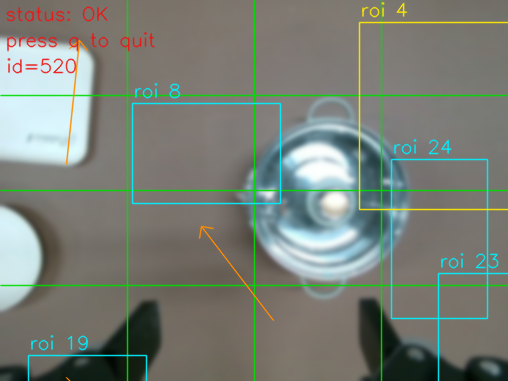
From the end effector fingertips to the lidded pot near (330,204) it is 30.4 centimeters.
